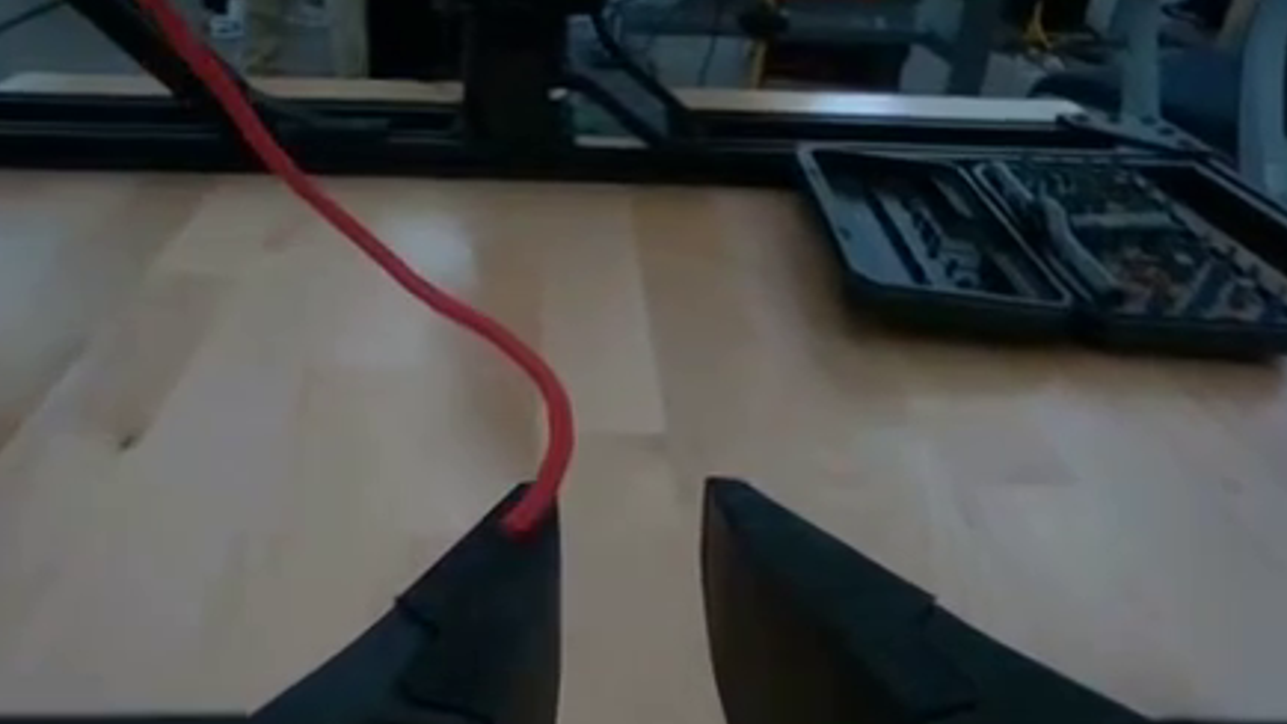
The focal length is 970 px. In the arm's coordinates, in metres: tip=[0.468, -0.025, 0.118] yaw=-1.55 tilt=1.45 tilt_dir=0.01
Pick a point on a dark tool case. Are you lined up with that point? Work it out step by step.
Dark tool case: at (1054, 235)
Spot straight below the gripper: below the picture
Offset right in the picture ≈ 0.213 m
Offset up in the picture ≈ 0.300 m
Picture right, in the arm's axes = (cos(yaw), sin(yaw)) = (cos(-1.55), sin(-1.55)) = (0.021, -1.000)
Picture up, in the arm's axes = (-sin(yaw), cos(yaw)) = (1.000, 0.021)
Move = offset right × picture right + offset up × picture up = 0.213 × (0.021, -1.000) + 0.300 × (1.000, 0.021) = (0.304, -0.207) m
Goal = tip + move = (0.468, -0.025) + (0.304, -0.207) = (0.772, -0.232) m
Distance to move = √(0.304² + (-0.207)²) = 0.368 m
Lined up (within 0.02 m)? 0.368 ≥ 0.02, so no
